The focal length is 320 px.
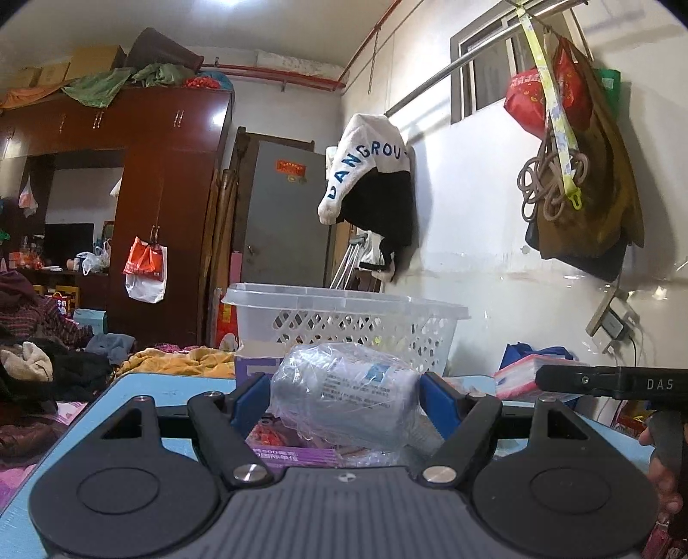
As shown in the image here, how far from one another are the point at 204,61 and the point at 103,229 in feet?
6.35

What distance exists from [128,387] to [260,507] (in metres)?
0.37

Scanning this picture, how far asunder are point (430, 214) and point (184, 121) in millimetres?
2099

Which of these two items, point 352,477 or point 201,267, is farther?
point 201,267

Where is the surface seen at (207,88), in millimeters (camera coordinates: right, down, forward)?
(-1146, -1825, 2055)

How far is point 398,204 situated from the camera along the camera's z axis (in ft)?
4.91

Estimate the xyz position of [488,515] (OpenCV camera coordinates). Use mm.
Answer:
(26, 38, 45)

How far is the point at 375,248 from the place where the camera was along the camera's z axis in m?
1.58

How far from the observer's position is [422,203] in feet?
4.80

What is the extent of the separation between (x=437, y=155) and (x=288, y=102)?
2.22m

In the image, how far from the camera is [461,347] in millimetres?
1156

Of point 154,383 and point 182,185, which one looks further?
point 182,185

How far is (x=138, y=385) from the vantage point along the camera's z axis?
0.33 meters

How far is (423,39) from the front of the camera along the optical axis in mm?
1408

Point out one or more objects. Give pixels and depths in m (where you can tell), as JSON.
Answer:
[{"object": "purple pack", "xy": [297, 451]}, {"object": "white lattice basket", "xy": [344, 313], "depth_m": 0.318}]

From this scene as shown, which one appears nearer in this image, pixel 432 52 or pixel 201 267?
pixel 432 52

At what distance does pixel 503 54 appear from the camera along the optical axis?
95.7cm

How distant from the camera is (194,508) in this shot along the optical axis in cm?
4.6
